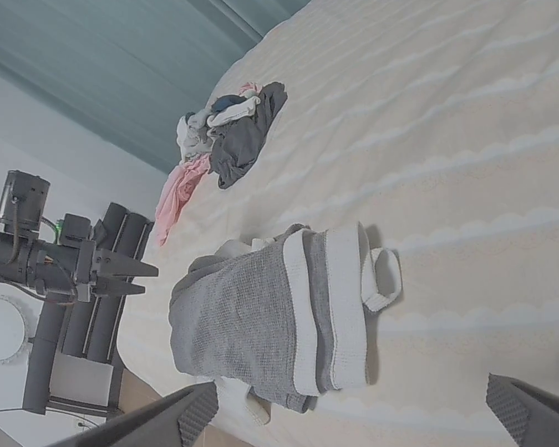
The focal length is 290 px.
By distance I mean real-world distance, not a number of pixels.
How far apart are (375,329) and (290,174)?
0.300m

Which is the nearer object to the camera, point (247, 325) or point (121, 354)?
point (247, 325)

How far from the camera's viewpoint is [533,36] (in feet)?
0.695

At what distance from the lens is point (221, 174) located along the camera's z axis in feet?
2.114

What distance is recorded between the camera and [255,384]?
10.98 inches

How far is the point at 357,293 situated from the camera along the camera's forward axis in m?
0.243

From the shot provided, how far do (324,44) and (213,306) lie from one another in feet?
2.262

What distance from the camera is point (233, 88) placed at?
119.9 cm

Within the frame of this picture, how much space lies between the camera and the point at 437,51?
0.334 metres

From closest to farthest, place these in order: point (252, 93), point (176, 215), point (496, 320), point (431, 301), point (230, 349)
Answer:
point (496, 320)
point (431, 301)
point (230, 349)
point (252, 93)
point (176, 215)

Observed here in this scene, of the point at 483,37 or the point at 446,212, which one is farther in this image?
the point at 483,37

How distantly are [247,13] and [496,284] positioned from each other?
1730 millimetres

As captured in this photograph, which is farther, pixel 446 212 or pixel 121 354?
pixel 121 354

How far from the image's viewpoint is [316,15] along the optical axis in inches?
35.03

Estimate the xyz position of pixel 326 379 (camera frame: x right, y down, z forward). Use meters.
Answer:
(0.038, 0.140, 0.233)

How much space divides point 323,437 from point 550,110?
387 millimetres

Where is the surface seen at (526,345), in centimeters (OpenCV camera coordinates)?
(16.4, 8.3, 13.6)

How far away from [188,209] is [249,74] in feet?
2.067

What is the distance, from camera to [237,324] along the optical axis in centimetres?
30.4

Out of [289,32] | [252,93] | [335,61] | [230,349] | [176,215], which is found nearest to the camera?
[230,349]

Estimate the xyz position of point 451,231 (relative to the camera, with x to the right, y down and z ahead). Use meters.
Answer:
(0.149, 0.005, 0.220)

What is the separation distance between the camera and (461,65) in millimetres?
287

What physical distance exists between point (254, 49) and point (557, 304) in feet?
5.156
